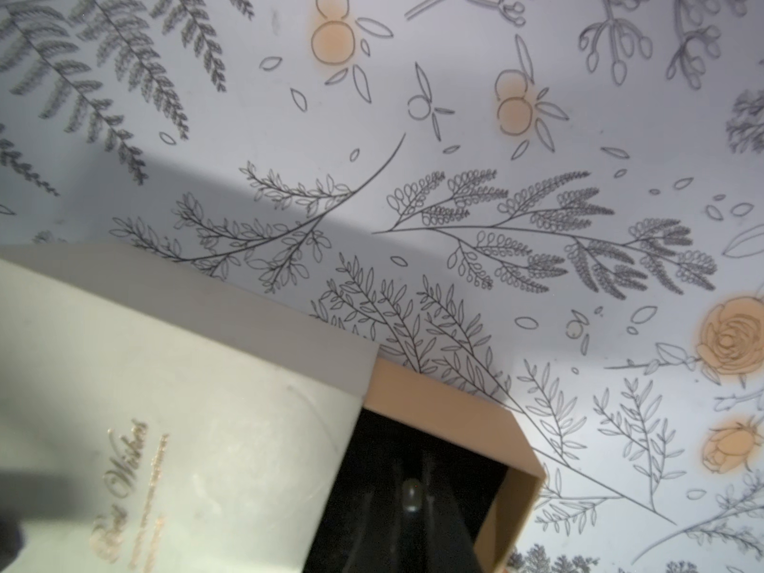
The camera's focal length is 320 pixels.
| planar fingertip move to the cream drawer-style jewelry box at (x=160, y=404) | left by 0.059 metres, then up by 0.031 metres |
